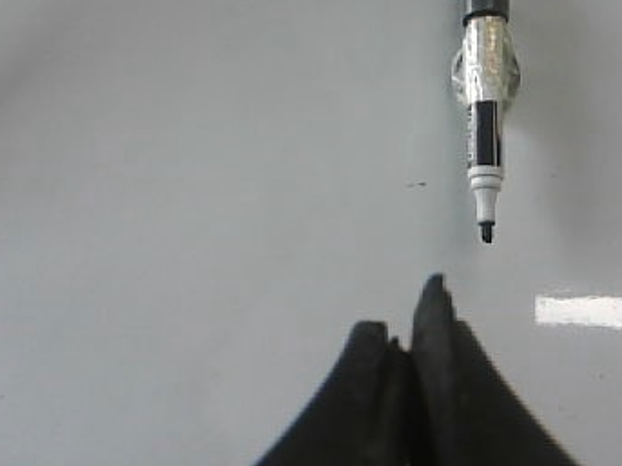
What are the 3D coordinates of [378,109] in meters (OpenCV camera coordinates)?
(0.030, -0.055, 0.392)

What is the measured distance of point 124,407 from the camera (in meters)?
0.388

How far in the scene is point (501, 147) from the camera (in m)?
0.355

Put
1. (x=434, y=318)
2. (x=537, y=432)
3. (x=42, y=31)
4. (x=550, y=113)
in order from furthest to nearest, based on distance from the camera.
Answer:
(x=42, y=31)
(x=550, y=113)
(x=434, y=318)
(x=537, y=432)

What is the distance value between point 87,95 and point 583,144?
0.223 metres

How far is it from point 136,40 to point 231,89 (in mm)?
51

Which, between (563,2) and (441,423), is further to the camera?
(563,2)

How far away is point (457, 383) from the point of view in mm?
101

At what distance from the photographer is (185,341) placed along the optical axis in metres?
0.388

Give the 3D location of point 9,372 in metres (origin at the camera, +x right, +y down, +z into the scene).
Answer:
(-0.125, 0.058, 0.399)

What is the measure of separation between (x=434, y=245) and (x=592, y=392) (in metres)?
0.088

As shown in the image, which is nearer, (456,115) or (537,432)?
(537,432)

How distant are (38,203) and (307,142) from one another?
0.121 m

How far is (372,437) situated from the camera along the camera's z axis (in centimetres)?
9.1

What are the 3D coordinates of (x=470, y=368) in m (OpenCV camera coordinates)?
(0.019, 0.016, 0.105)

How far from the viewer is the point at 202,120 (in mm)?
405

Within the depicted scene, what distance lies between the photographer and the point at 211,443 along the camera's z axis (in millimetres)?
379

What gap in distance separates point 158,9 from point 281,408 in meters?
0.189

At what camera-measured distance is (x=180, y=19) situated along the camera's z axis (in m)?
0.415

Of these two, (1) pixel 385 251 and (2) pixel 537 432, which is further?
(1) pixel 385 251

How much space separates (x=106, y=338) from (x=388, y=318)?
0.120 m

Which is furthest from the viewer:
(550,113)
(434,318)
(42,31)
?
(42,31)

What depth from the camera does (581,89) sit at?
0.377 metres
